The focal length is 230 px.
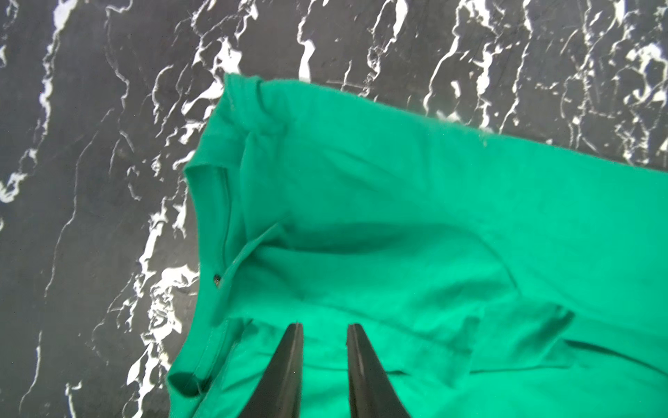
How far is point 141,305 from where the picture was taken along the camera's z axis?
6.37 inches

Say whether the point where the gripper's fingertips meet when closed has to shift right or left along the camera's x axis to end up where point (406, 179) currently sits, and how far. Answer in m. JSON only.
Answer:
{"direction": "right", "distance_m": 0.050}

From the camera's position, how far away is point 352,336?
0.085 m

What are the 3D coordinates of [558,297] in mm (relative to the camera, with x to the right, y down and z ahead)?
(151, 57, 152)

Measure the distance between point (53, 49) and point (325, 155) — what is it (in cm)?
20.8

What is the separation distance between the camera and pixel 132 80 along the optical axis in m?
0.165

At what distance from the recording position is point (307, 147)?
15.1 cm

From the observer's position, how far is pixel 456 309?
0.486 ft

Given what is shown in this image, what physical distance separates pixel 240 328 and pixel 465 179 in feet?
0.566

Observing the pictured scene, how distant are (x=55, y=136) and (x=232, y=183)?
0.135 m

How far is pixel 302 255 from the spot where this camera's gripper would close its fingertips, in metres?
0.061

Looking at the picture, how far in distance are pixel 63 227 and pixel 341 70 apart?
22.0 cm

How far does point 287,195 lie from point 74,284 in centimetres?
16.1

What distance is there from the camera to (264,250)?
14.9 cm

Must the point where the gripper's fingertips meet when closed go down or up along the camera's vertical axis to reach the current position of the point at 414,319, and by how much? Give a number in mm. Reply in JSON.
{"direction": "down", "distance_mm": 19}

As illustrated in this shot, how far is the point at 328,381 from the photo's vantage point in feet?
0.505

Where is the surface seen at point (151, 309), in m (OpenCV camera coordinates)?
(-0.122, 0.068, 0.162)

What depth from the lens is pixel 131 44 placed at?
166mm

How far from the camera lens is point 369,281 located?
0.149 meters

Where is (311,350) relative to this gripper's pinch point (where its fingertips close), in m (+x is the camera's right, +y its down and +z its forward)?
(-0.011, 0.039, 0.057)

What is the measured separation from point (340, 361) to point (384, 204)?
100 mm

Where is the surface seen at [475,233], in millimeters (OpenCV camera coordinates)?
(97, 18, 153)
